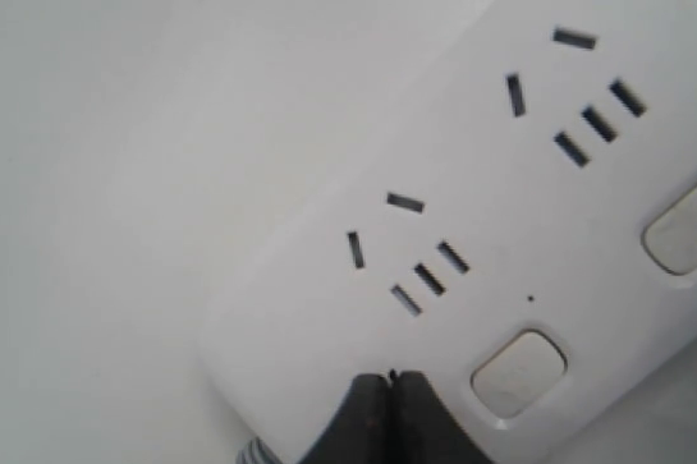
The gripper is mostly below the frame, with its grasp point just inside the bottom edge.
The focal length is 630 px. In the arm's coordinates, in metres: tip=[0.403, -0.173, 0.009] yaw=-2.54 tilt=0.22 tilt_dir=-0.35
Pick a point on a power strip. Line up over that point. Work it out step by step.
Power strip: pixel (576, 192)
Going straight down, the gripper lands at: (407, 392)
Error right in the image ≈ 0.031 m
Error up in the image ≈ 0.048 m
Image right, in the arm's axes = (cos(yaw), sin(yaw)) = (cos(-2.54), sin(-2.54)) = (-0.824, -0.566)
Image up, in the arm's axes = (-sin(yaw), cos(yaw)) = (0.566, -0.824)
Move = error right × image right + error up × image up = 0.031 × (-0.824, -0.566) + 0.048 × (0.566, -0.824) = (0.002, -0.057) m
Goal = tip + move = (0.403, -0.173) + (0.002, -0.057) = (0.405, -0.230) m
Length of the move = √(0.002² + (-0.057)²) = 0.057 m
Lined up already (within 0.02 m)? 0.057 ≥ 0.02, so no
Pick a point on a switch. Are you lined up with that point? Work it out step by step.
Switch: pixel (531, 364)
Going straight down, the gripper lands at: (407, 392)
Error right in the image ≈ 0.026 m
Error up in the image ≈ 0.016 m
Image right, in the arm's axes = (cos(yaw), sin(yaw)) = (cos(-2.54), sin(-2.54)) = (-0.824, -0.566)
Image up, in the arm's axes = (-sin(yaw), cos(yaw)) = (0.566, -0.824)
Move = error right × image right + error up × image up = 0.026 × (-0.824, -0.566) + 0.016 × (0.566, -0.824) = (-0.012, -0.028) m
Goal = tip + move = (0.403, -0.173) + (-0.012, -0.028) = (0.391, -0.201) m
Length of the move = √((-0.012)² + (-0.028)²) = 0.030 m
Lined up (within 0.02 m)? 0.030 ≥ 0.02, so no
